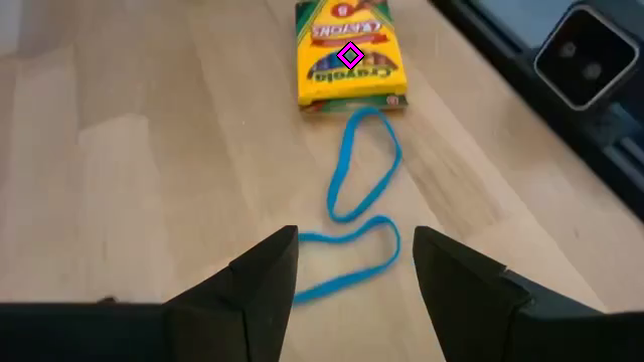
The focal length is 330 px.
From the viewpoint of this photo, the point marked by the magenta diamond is 0.224 meters away.
